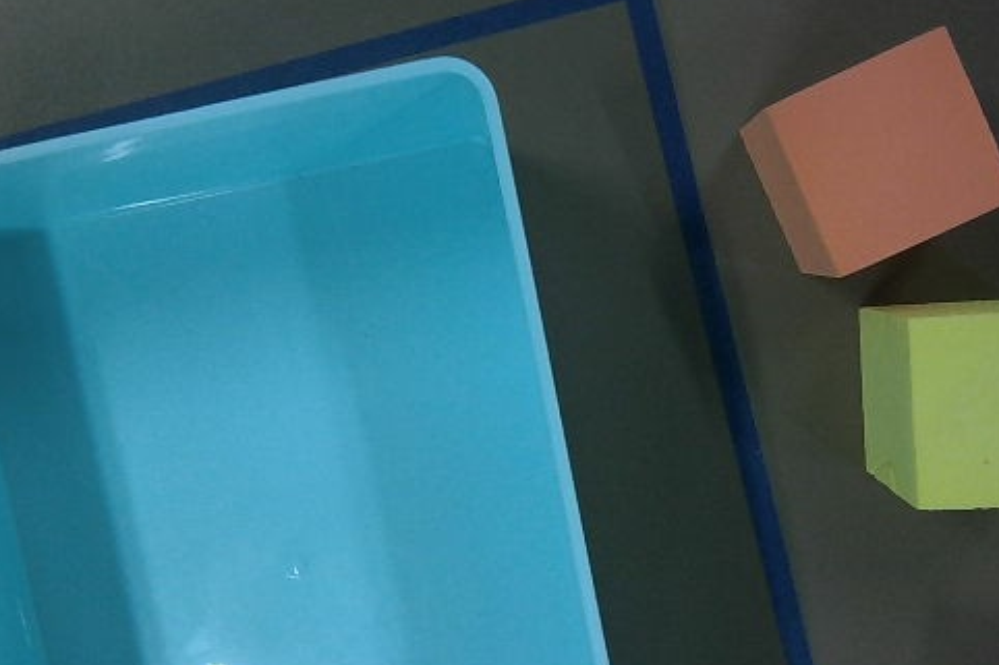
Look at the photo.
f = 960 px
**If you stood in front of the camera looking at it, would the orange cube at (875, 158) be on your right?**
no

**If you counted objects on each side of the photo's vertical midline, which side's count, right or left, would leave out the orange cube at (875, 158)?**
left

